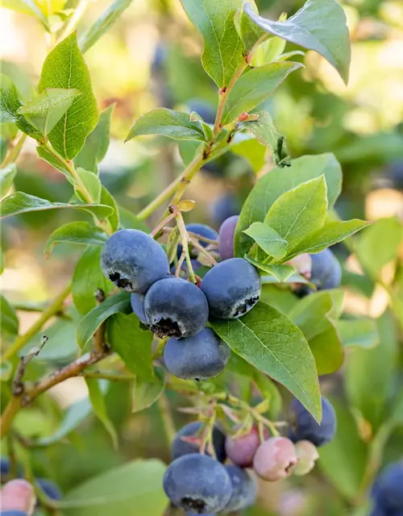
the green leaf at pixel x=81, y=106 longest visible dimension (millimeters) ... 24
the pale pink unripe fruit at pixel x=275, y=459 physical width (millimeters) ... 10
the blueberry cluster at pixel x=244, y=454 major axis length (millimeters) ... 44
the green leaf at pixel x=81, y=106–the blueberry at pixel x=197, y=484 distance (millimeters) ... 91
